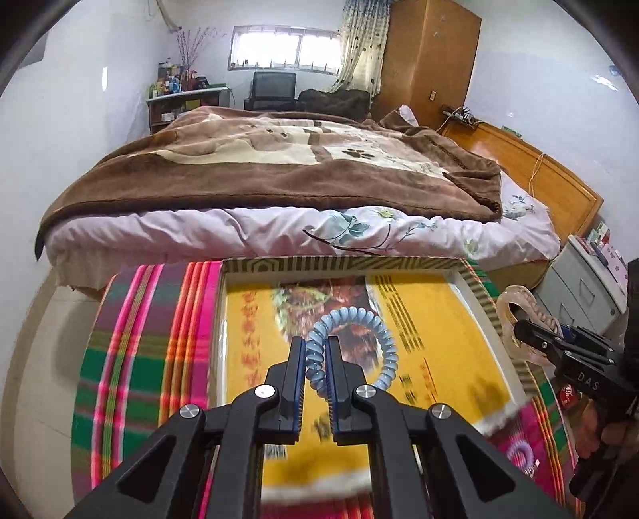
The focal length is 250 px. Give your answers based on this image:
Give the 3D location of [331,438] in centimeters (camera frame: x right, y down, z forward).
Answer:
(1.2, 12.9, 16.9)

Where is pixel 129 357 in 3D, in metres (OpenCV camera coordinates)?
(-0.187, 0.079, 0.185)

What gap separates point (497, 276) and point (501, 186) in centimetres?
61.2

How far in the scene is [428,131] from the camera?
1362mm

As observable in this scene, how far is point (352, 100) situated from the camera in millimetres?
1835

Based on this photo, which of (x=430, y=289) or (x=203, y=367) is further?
(x=430, y=289)

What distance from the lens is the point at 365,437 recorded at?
6.4 centimetres

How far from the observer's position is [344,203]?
1.804ft

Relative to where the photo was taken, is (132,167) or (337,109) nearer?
(132,167)

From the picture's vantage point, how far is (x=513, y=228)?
2.230 feet

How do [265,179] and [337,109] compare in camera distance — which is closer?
[265,179]

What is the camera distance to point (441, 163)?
3.674 ft

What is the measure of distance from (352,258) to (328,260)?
1.12 inches

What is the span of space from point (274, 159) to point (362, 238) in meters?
0.419

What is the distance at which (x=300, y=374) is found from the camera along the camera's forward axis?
88 mm

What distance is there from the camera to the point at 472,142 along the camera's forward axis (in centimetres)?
137.1

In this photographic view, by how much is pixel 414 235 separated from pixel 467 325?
29.1 cm
